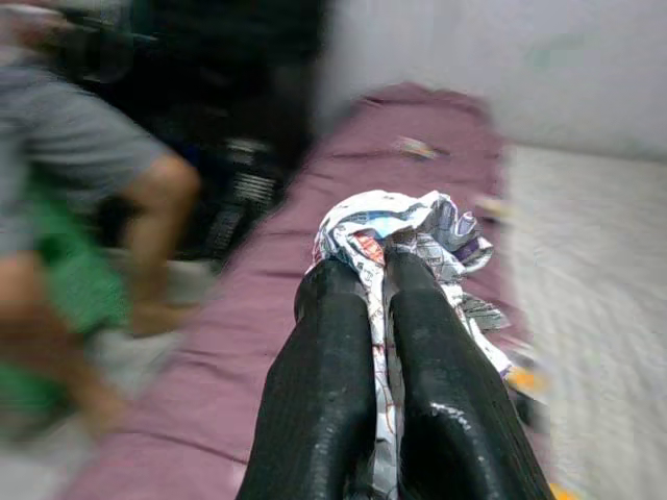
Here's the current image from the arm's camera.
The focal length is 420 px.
Input: please estimate depth for the point at (42, 424)
Output: 906 mm
Input: Does the photo show a crumpled printed paper? Answer yes or no.
Output: Yes
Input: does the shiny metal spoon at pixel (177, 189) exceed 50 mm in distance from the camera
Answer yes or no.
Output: This photo doesn't show any shiny metal spoon.
Input: How far are the point at (604, 236) and the point at (108, 127) from each other?
Output: 1076 mm
